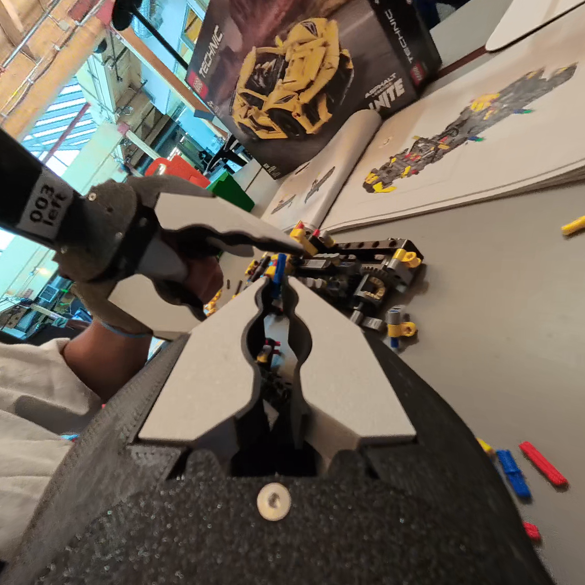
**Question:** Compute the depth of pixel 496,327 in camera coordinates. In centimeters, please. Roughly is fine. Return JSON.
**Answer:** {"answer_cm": 15}

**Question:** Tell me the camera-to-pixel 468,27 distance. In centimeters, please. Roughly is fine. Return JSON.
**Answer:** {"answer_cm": 39}

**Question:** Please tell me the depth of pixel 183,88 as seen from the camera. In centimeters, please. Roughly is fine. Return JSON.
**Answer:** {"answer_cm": 473}

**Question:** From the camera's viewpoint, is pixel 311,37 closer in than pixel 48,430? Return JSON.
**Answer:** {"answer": false}

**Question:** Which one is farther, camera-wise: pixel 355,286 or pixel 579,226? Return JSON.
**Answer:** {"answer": "pixel 355,286"}

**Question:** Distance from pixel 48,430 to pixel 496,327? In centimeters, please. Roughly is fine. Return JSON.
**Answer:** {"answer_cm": 46}

